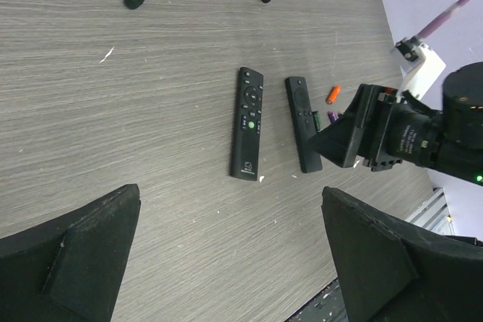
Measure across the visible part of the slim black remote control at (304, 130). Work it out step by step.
Actual size: about 14.9 cm
Edge pixels: (294, 76), (312, 172)
Apparent size = sqrt((312 - 294)^2 + (172 - 76)^2) = 98 px
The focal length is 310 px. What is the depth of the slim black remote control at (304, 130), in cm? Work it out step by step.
Distance from the camera = focal length * actual size / apparent size = 310 * 14.9 / 98 = 47.1 cm
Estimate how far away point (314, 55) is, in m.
0.54
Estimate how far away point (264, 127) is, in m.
0.45
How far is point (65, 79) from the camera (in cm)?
29.9
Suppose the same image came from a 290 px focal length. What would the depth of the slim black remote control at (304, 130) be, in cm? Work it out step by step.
Distance from the camera = focal length * actual size / apparent size = 290 * 14.9 / 98 = 44.1 cm
